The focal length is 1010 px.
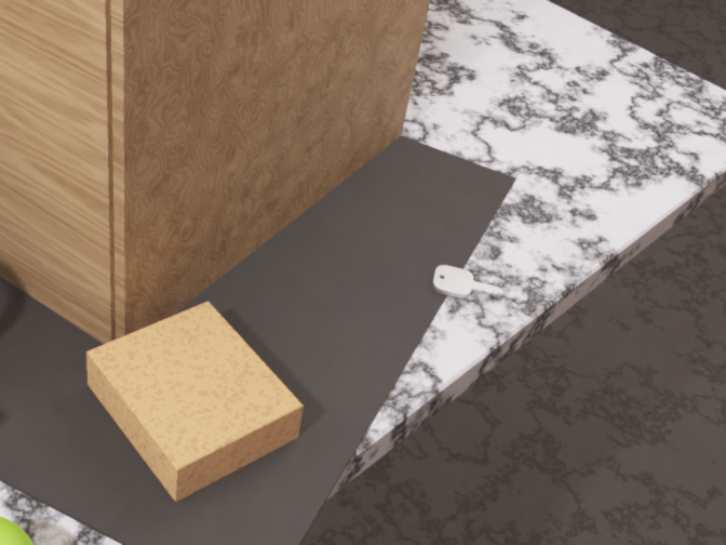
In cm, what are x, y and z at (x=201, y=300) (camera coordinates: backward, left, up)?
(-63.9, 10.3, -1.8)

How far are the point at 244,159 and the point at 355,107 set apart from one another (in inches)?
5.20

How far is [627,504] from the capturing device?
1.390 metres

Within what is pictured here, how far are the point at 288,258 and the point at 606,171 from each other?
0.295m

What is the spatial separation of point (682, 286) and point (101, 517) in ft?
4.702

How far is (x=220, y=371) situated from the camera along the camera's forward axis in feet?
1.831

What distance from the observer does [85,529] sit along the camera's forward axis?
0.507m

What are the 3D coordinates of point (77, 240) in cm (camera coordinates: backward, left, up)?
(-55.8, 16.0, 1.8)

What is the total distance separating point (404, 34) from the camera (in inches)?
28.54

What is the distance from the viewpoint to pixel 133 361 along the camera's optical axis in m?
0.553

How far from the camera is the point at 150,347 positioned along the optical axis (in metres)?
0.563

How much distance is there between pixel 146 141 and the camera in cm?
51.2

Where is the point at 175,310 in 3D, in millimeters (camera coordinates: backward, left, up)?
(-626, 117, -24)

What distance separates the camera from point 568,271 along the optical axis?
28.39 inches

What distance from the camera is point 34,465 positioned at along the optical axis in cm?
52.7
